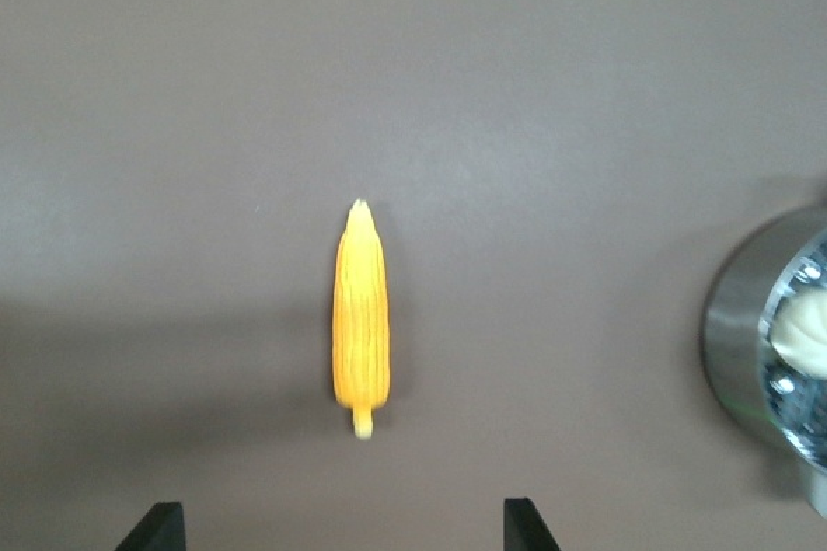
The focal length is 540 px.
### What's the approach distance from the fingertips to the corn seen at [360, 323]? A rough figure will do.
30 cm

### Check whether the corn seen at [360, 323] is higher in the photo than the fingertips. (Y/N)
Y

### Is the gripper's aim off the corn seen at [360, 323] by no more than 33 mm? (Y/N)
Y

